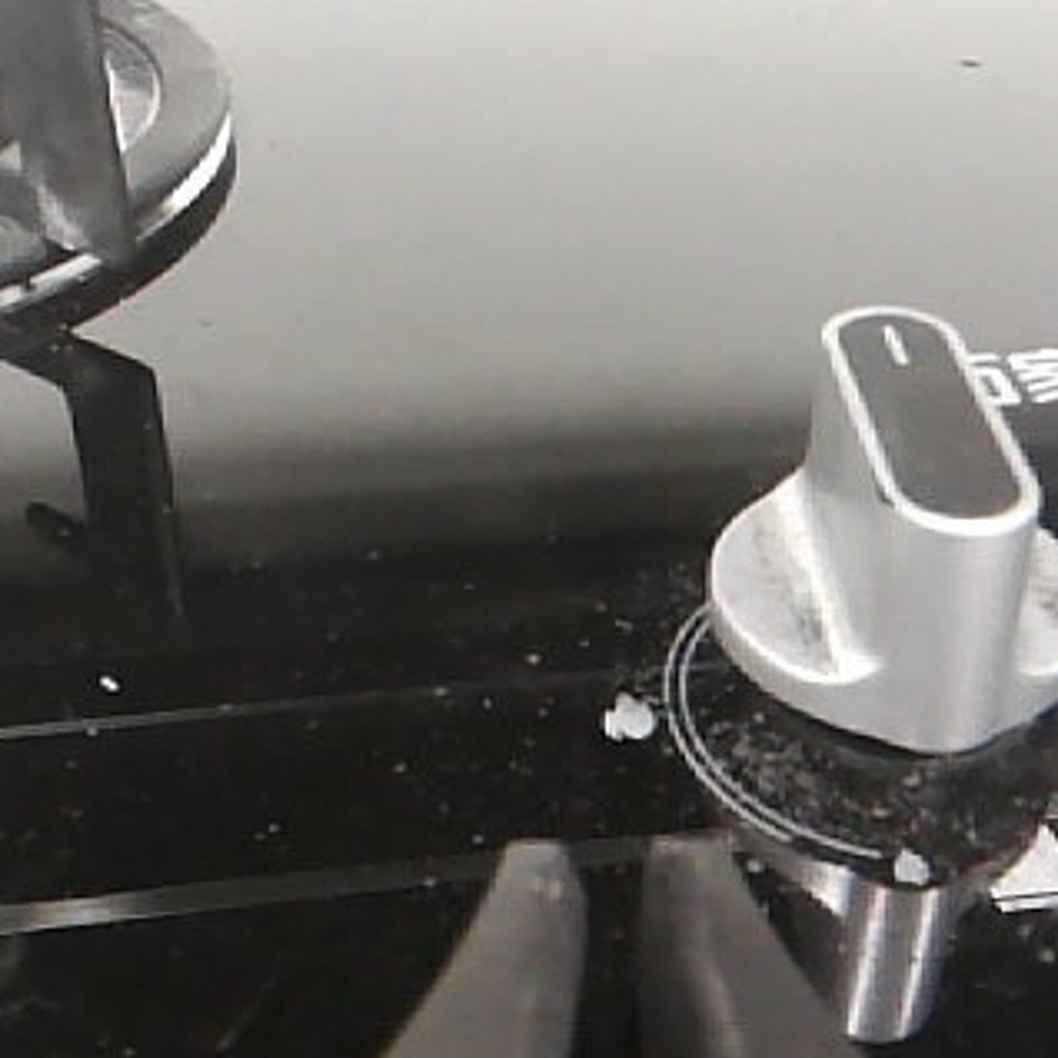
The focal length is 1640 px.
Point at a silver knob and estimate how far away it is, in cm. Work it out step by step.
Position in the image: (893, 593)
Endpoints: (839, 722), (995, 410)
Apparent span = sqrt((995 - 839)^2 + (722 - 410)^2) = 349 px
True span ≈ 3.6 cm
Distance from the camera = focal length * true span / apparent span = 1640 * 3.6 / 349 = 16.9 cm
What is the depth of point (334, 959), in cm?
16.3
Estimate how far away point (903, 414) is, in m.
0.170
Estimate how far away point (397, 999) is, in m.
0.158
